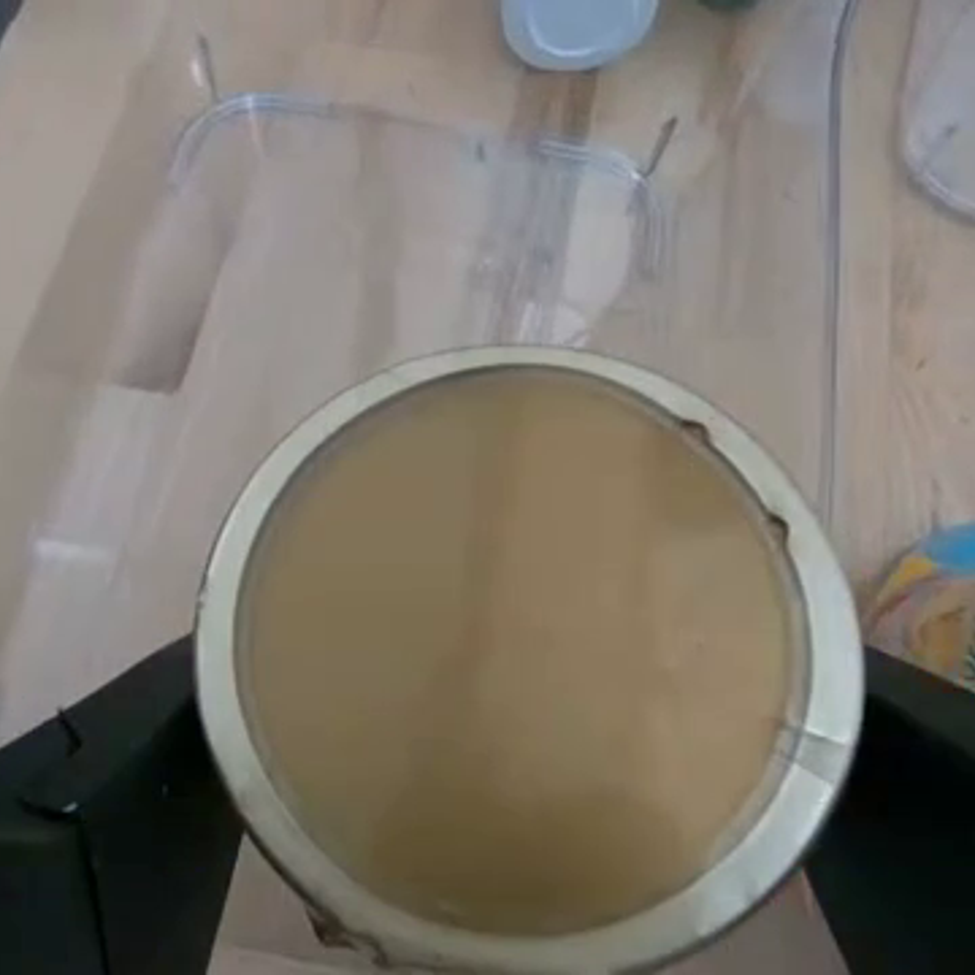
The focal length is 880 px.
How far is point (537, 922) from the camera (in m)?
0.068
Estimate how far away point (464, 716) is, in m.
0.077
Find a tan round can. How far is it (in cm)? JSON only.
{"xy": [529, 651], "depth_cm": 7.9}
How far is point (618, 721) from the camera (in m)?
0.076
